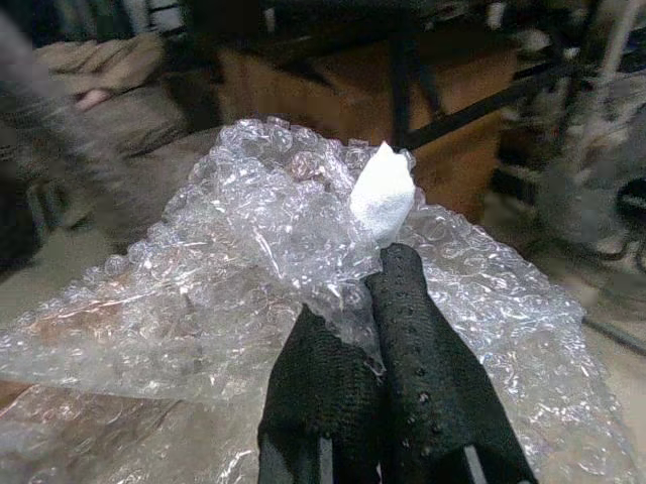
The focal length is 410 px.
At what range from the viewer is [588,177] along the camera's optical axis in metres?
0.93

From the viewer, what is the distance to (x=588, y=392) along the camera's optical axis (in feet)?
0.31

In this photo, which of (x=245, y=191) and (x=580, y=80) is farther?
(x=580, y=80)

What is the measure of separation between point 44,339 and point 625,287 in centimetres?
122.6

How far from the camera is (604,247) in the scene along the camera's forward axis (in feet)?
3.06

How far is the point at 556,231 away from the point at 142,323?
1055mm

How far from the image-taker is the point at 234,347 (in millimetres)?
105

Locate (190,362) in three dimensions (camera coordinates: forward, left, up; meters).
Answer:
(0.105, 0.035, -0.031)

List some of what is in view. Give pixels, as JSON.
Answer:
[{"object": "bubble wrap", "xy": [251, 262]}]

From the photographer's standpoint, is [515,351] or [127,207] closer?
[515,351]

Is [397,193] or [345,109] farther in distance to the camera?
[345,109]

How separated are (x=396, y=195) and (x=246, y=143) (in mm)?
37

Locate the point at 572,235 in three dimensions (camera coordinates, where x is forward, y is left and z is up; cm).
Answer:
(95.0, -56.8, 1.4)

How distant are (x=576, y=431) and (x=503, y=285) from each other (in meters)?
0.04

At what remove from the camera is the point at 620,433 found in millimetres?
88

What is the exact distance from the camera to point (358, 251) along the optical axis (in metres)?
0.08

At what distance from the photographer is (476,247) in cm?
10.9

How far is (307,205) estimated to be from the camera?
3.33 inches
